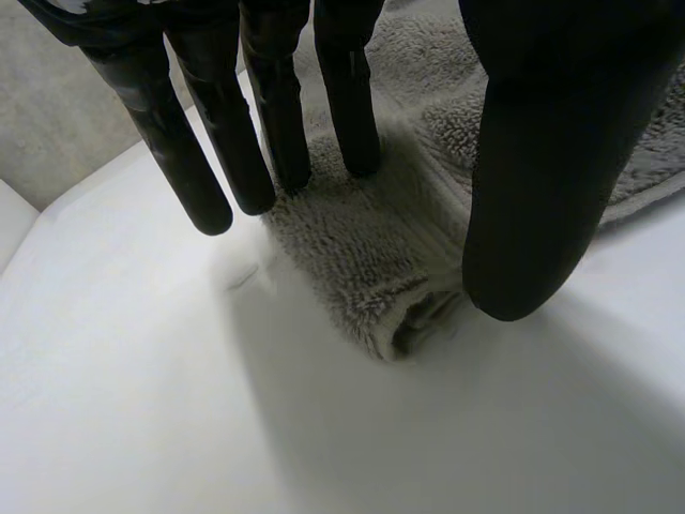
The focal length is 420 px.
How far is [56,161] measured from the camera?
62.6cm

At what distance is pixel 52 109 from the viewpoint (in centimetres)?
59.8

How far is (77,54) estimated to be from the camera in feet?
1.913

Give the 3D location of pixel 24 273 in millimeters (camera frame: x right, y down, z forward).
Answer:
(-320, 13, 417)

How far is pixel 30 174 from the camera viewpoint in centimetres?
62.1

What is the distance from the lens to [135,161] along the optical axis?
57.4cm

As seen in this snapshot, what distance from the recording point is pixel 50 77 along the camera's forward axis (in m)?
0.582

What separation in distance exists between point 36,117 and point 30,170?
80 millimetres

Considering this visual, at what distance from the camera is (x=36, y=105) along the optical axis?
0.589 meters

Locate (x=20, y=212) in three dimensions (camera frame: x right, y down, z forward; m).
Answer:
(-0.454, -0.068, 0.585)

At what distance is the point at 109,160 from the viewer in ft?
2.136

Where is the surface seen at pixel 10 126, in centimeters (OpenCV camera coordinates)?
(-47.0, -18.9, 58.8)

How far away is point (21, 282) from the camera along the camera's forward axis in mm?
397
